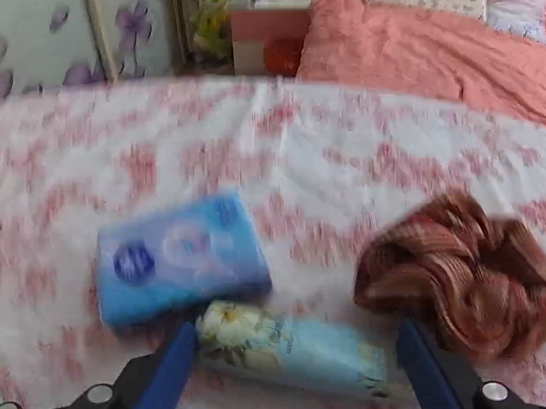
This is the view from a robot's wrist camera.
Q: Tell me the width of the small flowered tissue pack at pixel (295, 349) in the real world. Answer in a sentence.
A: I'd put it at 25mm.
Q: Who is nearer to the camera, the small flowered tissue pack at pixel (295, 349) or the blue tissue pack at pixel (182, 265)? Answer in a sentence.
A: It's the small flowered tissue pack.
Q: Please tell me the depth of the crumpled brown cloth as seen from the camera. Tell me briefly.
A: About 119mm.
